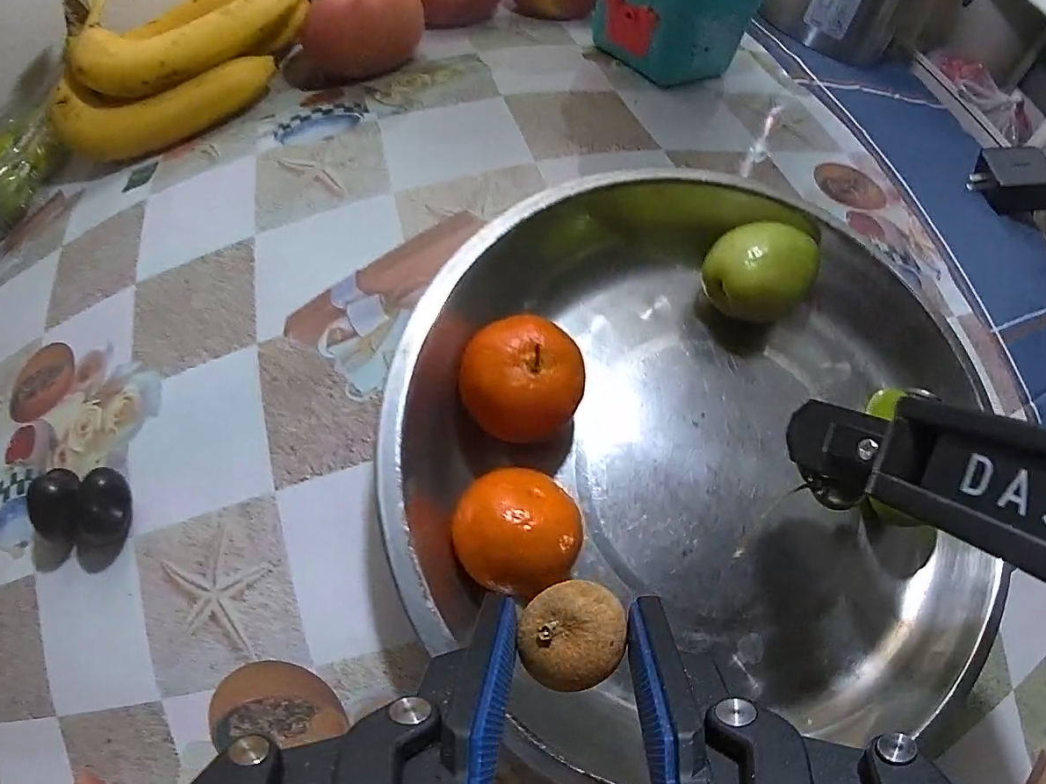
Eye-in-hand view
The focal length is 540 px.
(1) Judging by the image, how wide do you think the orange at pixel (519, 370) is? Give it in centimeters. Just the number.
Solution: 3.8
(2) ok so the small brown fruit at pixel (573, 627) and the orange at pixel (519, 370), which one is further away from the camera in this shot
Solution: orange
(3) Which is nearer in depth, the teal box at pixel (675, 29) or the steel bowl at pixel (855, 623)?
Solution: steel bowl
